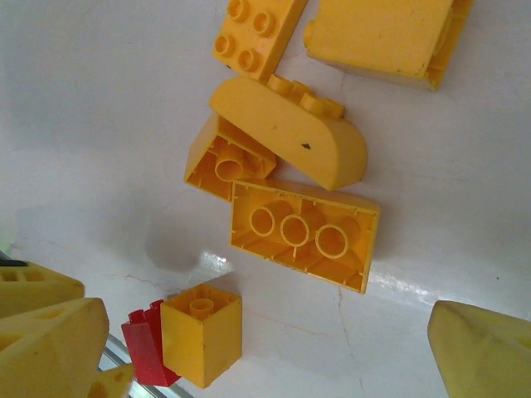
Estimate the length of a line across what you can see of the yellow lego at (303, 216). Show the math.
Actual size ≈ 3.4 cm
Opposite edges: (293, 269), (310, 187)
Size in pixels = √((310 - 293)² + (269 - 187)²) = 84 px
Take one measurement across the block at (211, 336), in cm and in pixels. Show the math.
Actual size ≈ 4.3 cm
Opposite edges: (163, 336), (241, 336)
Size in pixels = 241 - 163 = 78 px
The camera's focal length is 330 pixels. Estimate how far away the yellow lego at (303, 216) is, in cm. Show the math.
Depth = focal length · actual size / size in pixels = 330 · 3.4 / 84 = 13.4 cm
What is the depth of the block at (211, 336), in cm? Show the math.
Depth = focal length · actual size / size in pixels = 330 · 4.3 / 78 = 18.2 cm
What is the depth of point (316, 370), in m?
0.16
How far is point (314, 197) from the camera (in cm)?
12.2
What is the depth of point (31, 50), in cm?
28.2
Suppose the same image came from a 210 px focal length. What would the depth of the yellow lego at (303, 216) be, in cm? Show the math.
Depth = focal length · actual size / size in pixels = 210 · 3.4 / 84 = 8.5 cm
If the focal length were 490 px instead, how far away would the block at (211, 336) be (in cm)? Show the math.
Depth = focal length · actual size / size in pixels = 490 · 4.3 / 78 = 27.0 cm
